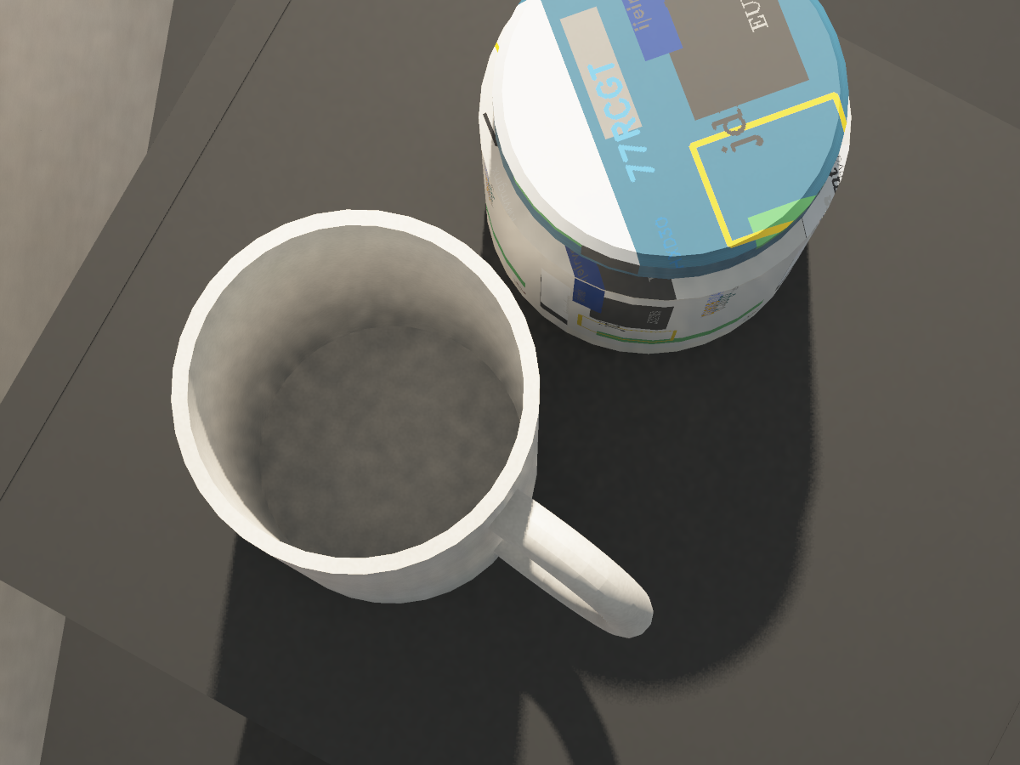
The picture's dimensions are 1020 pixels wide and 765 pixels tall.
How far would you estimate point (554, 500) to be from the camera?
518 millimetres

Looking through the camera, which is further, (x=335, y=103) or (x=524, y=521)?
(x=335, y=103)

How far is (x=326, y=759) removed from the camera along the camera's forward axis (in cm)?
51.0

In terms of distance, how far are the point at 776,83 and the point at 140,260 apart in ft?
0.567

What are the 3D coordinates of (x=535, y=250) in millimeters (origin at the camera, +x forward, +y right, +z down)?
(453, 5, -28)

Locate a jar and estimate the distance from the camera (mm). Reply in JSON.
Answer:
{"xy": [660, 160], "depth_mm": 433}

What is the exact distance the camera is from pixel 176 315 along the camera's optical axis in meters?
0.526

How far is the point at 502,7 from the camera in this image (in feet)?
1.760

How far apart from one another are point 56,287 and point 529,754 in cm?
62.4

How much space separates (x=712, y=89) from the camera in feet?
1.427

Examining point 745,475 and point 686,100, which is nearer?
point 686,100

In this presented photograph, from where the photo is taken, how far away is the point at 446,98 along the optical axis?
53.3 cm

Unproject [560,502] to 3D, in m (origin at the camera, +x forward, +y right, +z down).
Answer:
(0.518, 0.012, 0.029)

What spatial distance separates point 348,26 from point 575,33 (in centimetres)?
11.3

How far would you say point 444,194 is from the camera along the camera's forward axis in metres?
0.530

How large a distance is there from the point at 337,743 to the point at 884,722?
12.8cm

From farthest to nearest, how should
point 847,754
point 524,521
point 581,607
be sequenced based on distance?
point 847,754 → point 581,607 → point 524,521

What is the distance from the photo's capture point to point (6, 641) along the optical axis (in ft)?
3.531
